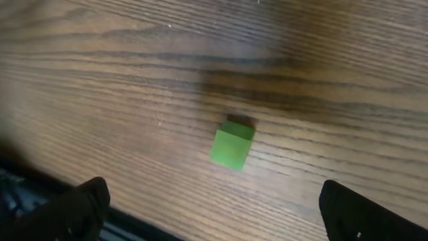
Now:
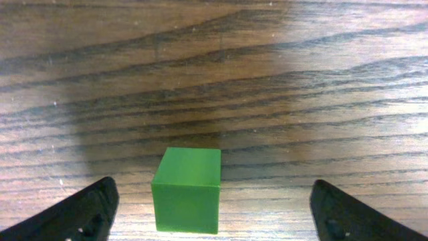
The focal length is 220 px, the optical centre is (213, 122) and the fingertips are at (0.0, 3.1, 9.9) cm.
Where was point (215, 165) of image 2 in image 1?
[250, 133]
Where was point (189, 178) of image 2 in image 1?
[236, 133]
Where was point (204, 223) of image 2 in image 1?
[237, 161]
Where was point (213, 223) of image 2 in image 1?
[241, 163]
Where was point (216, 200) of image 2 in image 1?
[246, 151]
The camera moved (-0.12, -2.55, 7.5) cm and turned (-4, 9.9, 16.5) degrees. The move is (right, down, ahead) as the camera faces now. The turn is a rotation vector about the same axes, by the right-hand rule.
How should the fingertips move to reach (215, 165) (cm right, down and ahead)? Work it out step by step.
Same point in image 1: (250, 133)
Lens distortion: small
Without the rotation = (250, 133) rotated by (4, -9.9, -16.5) degrees = (212, 112)
Shift in y = 112 − 165 = -53 px
Pixels from centre = 112 − 122 = -10 px
Depth = (focal length × move down − pixels from centre × move ahead) ÷ shift = (220 × (-2.55) − (-10) × 7.5) ÷ (-53) = (-561 − (-75)) ÷ (-53) = -486 ÷ (-53) = 9.2 cm
Right of the camera = (x − centre x) × depth ÷ focal length = (215 − 213) × 9.2 ÷ 220 = 0.1 cm
Down from the camera = (y − centre y) × depth ÷ focal length = (165 − 122) × 9.2 ÷ 220 = 1.8 cm
From the fingertips = (right, down, depth) − fingertips = (0.1, 1.8, 9.2) − (0.0, 3.1, 9.9) = (0.1, -1.3, -0.7) cm
Between the fingers? maybe
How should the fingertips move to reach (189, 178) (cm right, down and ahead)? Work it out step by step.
Same point in image 1: (236, 133)
Lens distortion: small
Without the rotation = (236, 133) rotated by (4, -9.9, -16.5) degrees = (198, 116)
Shift in y = 116 − 178 = -62 px
Pixels from centre = 116 − 122 = -6 px
Depth = (focal length × move down − pixels from centre × move ahead) ÷ shift = (220 × (-2.55) − (-6) × 7.5) ÷ (-62) = (-561 − (-45)) ÷ (-62) = -516 ÷ (-62) = 8.3 cm
Right of the camera = (x − centre x) × depth ÷ focal length = (189 − 213) × 8.3 ÷ 220 = -0.9 cm
Down from the camera = (y − centre y) × depth ÷ focal length = (178 − 122) × 8.3 ÷ 220 = 2.1 cm
From the fingertips = (right, down, depth) − fingertips = (-0.9, 2.1, 8.3) − (0.0, 3.1, 9.9) = (-0.9, -1.0, -1.6) cm
Between the fingers? maybe
